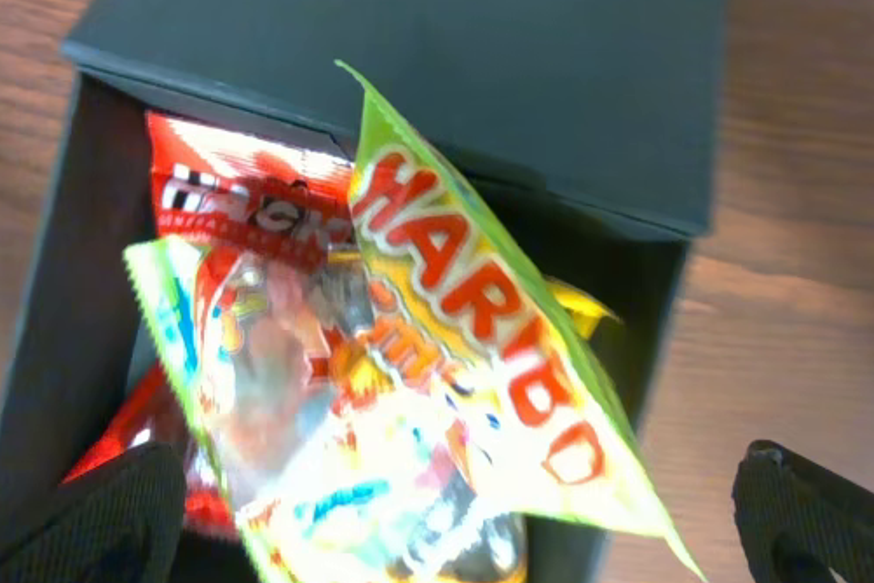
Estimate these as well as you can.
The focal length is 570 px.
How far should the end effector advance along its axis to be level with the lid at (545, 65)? Approximately 12.3 cm
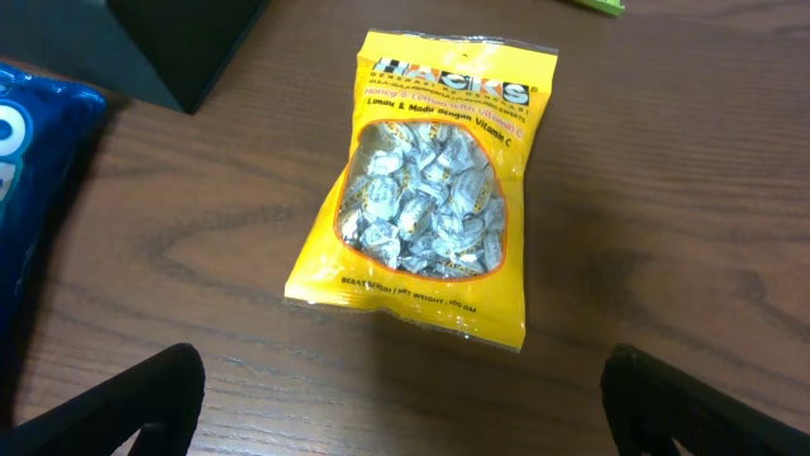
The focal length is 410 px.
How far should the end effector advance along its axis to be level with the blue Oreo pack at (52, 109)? Approximately 13.7 cm
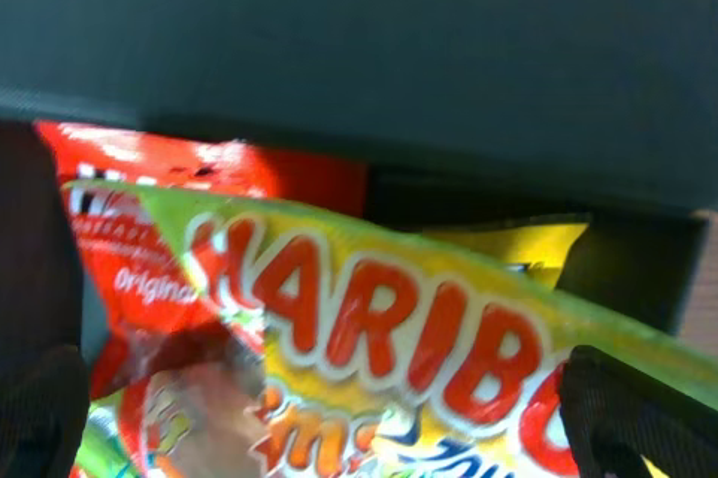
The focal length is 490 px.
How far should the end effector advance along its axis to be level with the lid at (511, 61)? Approximately 5.2 cm
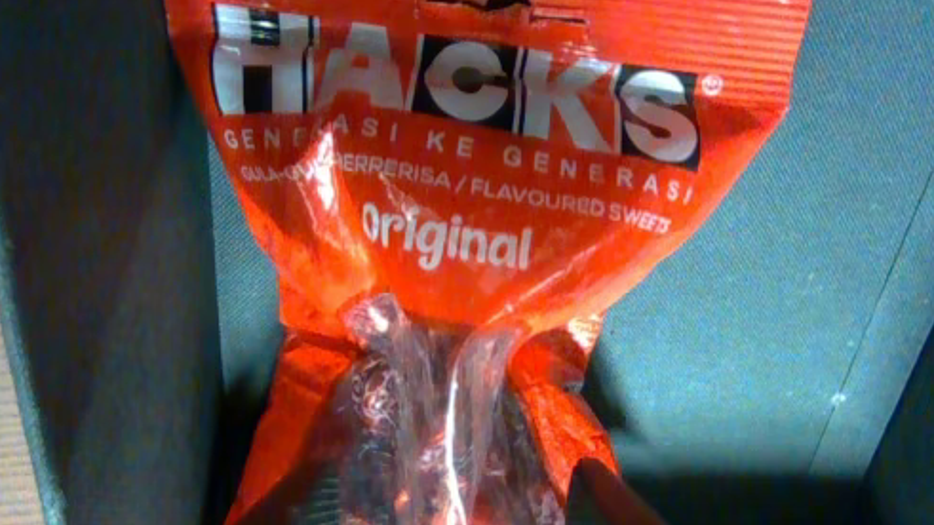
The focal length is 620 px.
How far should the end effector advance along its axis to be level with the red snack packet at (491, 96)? Approximately 3.4 cm
